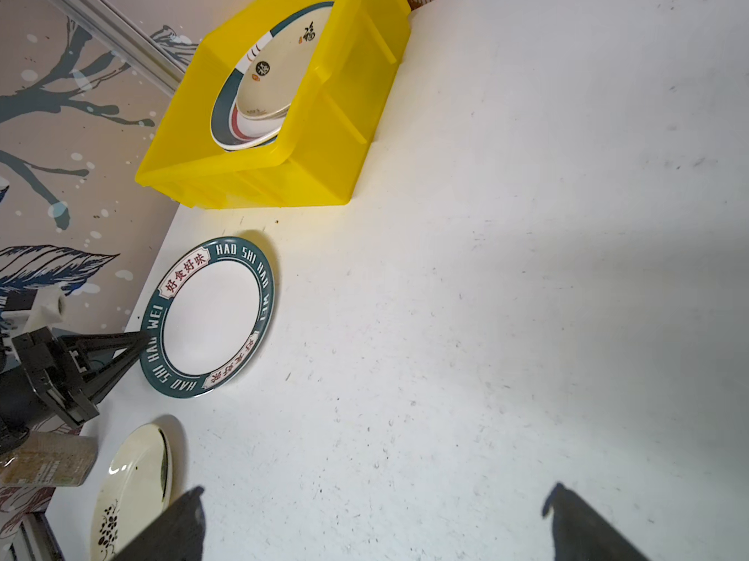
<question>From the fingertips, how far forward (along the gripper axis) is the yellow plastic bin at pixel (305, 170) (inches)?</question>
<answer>~11.1 inches</answer>
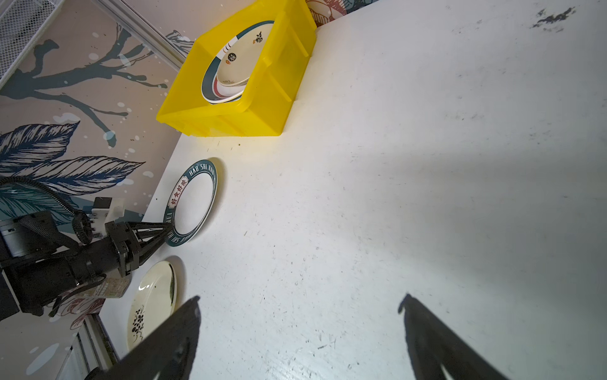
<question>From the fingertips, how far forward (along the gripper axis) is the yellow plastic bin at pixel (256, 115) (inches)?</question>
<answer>~11.2 inches</answer>
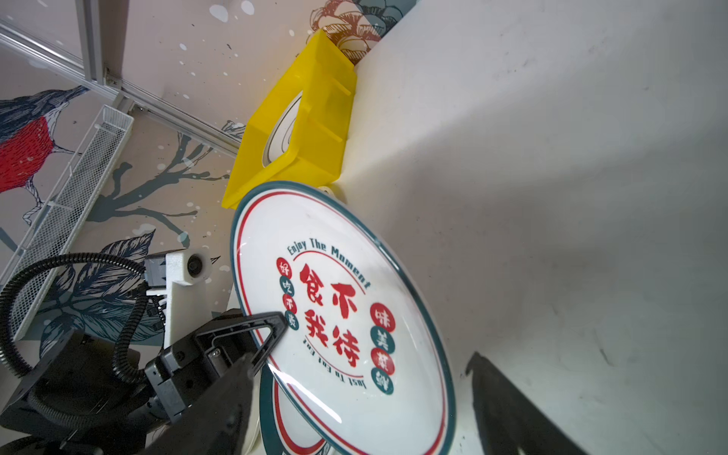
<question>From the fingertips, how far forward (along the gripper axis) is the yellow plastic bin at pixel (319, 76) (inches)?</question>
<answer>~15.9 inches</answer>
